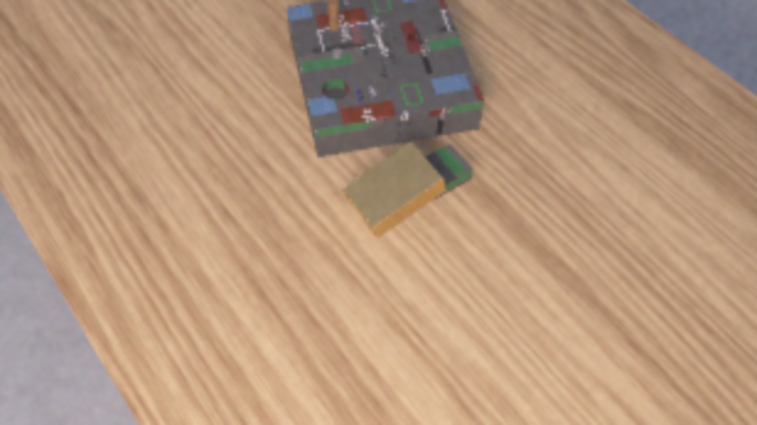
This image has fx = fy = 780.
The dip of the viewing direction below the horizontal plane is 57°.
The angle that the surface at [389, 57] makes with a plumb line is 90°.
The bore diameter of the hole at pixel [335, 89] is 3.2 cm.
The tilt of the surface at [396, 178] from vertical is 76°.
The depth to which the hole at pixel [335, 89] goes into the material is 1.4 cm.
